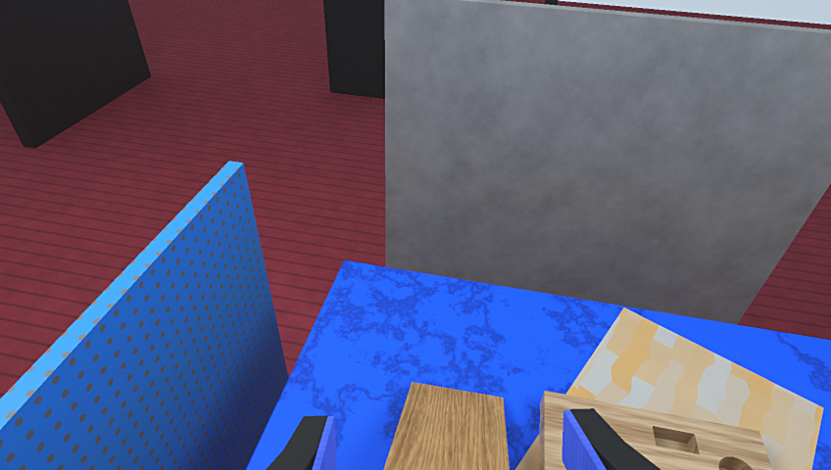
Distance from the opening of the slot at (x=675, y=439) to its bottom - 1.9 cm
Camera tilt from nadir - 51 degrees
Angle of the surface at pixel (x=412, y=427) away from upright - 60 degrees
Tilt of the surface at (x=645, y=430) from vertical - 90 degrees
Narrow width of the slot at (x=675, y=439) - 2.2 cm
